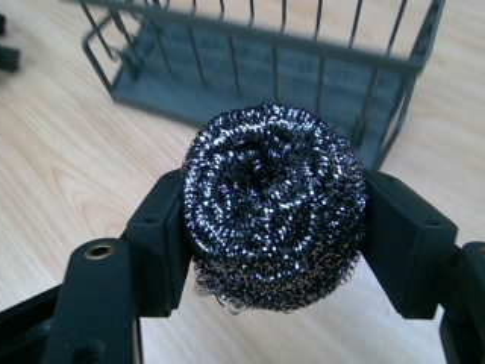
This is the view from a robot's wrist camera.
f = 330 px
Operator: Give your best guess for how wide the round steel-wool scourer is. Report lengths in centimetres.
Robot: 4.7 cm or so.
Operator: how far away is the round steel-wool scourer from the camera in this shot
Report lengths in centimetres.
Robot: 8.4 cm, roughly.
